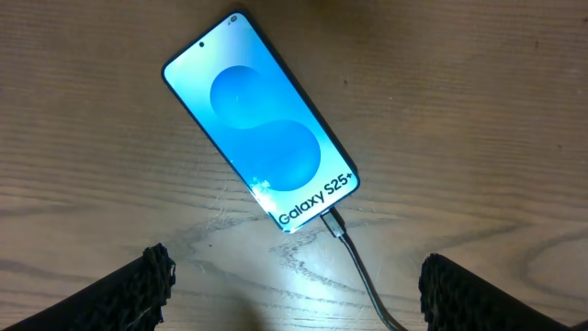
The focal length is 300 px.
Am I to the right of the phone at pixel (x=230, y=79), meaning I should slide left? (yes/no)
yes
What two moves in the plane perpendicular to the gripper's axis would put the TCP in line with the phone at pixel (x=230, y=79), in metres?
Left by 0.047 metres, up by 0.034 metres.
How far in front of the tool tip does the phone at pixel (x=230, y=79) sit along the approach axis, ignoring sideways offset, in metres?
About 0.146 metres.
